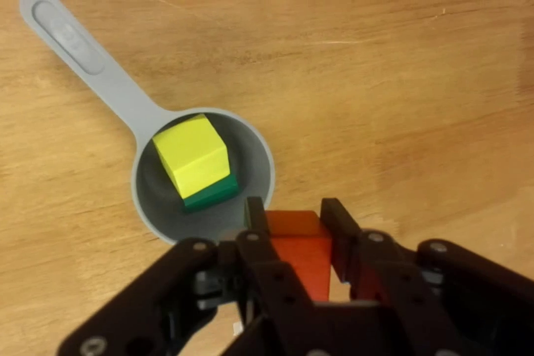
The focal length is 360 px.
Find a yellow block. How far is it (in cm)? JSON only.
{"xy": [190, 146], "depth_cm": 20.8}
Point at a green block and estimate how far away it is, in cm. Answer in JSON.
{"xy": [192, 200], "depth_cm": 24.0}
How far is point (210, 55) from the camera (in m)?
0.25
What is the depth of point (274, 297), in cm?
8.9
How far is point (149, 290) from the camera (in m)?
0.10
